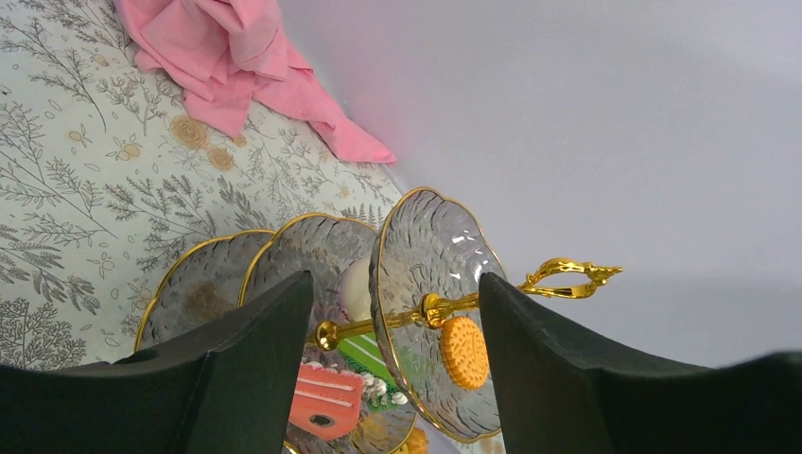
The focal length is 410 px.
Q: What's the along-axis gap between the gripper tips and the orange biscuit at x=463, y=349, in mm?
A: approx. 30 mm
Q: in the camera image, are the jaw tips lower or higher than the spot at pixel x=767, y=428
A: higher
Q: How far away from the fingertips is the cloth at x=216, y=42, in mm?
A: approx. 388 mm
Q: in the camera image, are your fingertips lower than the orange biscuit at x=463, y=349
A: no
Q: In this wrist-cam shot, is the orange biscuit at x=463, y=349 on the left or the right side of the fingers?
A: right
